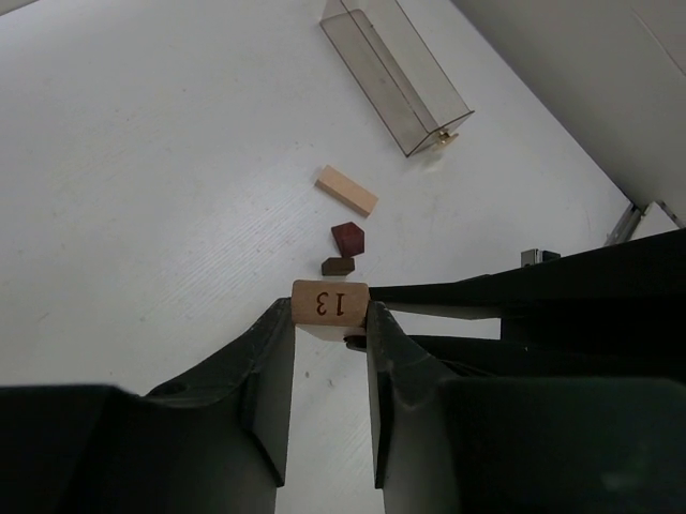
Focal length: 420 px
the surface at (505, 112) camera distance (m):
0.64
the light tan wooden bar at (329, 302) camera depth (m):
0.14
the surface at (65, 349) z-depth (m):
0.38
camera-to-surface at (553, 181) distance (m):
0.64
the surface at (626, 245) depth value (m):
0.13
depth to the surface at (620, 469) (m):
0.03
